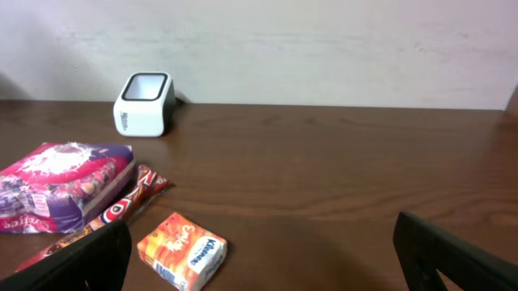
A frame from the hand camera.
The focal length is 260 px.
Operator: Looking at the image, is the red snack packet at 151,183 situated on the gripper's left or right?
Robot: Left
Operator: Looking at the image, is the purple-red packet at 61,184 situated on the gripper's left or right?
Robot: Left
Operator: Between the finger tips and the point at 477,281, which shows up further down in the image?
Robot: The point at 477,281
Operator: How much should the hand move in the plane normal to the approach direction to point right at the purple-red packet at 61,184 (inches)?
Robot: 8 in to the left and 3 in down
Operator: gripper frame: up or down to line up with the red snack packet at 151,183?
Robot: Down
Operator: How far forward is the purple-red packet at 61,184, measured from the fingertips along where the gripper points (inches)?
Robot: 6 in
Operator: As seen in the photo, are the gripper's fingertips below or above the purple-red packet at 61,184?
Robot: Below
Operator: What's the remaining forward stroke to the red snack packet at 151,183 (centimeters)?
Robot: 21 cm
